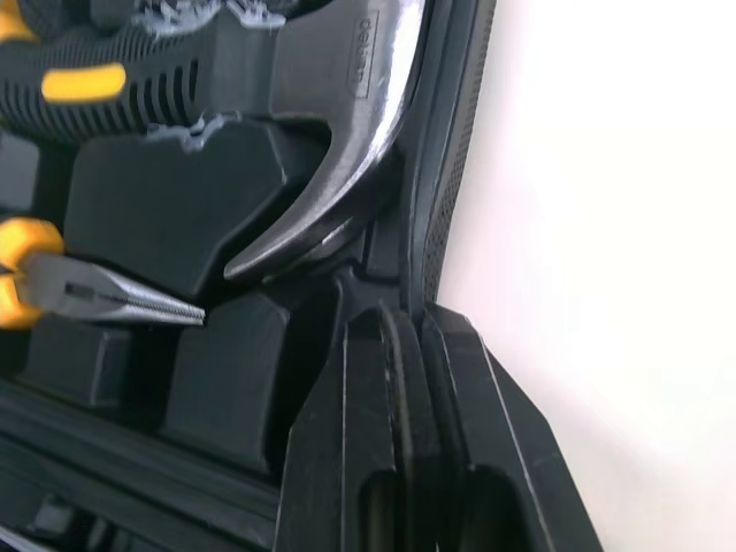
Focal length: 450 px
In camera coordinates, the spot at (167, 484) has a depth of 0.10 m.
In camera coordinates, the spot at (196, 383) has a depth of 0.11 m.
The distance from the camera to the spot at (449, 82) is 0.09 m.
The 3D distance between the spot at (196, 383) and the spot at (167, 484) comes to 0.02 m.
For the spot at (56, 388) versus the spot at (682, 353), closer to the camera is the spot at (682, 353).
